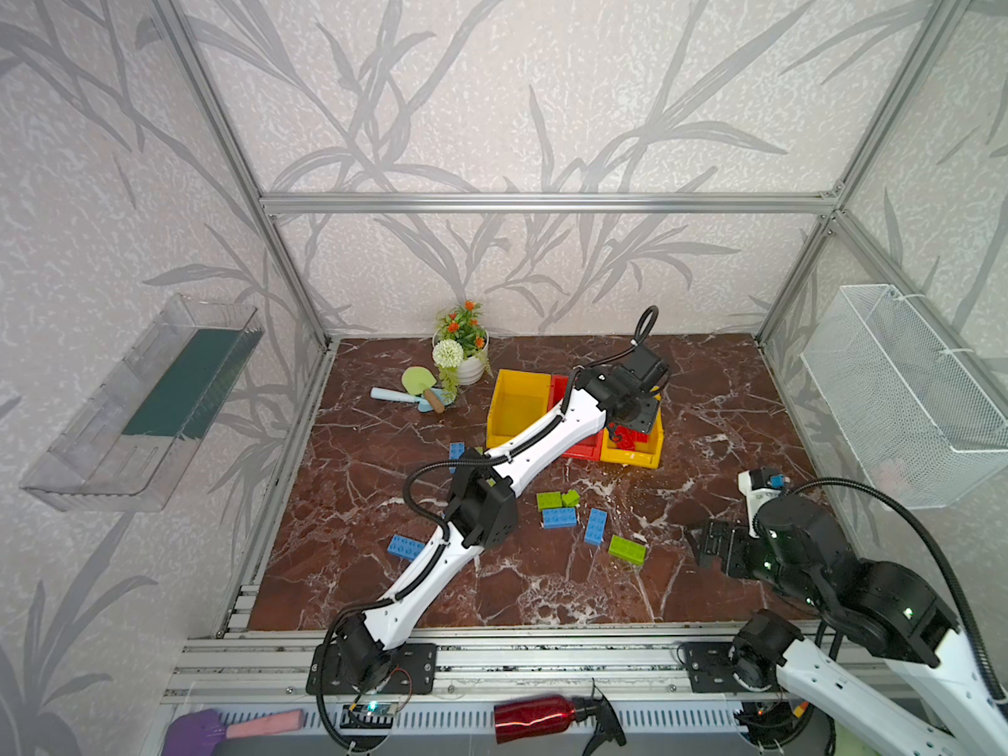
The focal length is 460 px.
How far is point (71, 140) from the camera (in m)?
0.587
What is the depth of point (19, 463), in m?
0.531
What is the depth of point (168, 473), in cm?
61.0
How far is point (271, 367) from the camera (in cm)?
105.1
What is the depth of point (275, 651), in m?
0.783
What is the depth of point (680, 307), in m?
1.212
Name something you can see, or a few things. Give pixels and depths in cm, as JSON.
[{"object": "white wire basket", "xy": [937, 447], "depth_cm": 61.7}, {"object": "red spray bottle", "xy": [564, 712], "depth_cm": 68.1}, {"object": "green toy shovel", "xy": [417, 381], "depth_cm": 113.9}, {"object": "green brick", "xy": [630, 552], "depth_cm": 85.9}, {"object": "blue brick", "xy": [555, 518], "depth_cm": 90.5}, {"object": "blue brick upright", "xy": [596, 523], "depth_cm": 89.7}]
